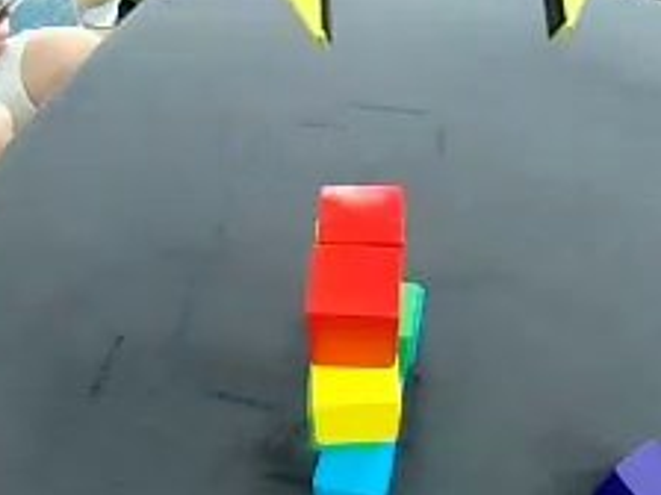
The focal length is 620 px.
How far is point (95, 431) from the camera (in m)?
0.295
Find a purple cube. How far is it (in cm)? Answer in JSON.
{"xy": [641, 490], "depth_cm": 25.4}
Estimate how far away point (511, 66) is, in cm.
52.2
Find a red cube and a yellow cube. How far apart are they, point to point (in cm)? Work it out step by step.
Red cube: at (352, 299), depth ≈ 20.2 cm
Yellow cube: at (352, 399), depth ≈ 21.4 cm
Offset in the image plane ≈ 3.4 cm
Depth offset = 21.4 − 20.2 = 1.2 cm
Distance = √(offset in the image plane² + depth offset²) = √(3.4² + 1.2²) = 3.6 cm
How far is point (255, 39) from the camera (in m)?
0.535
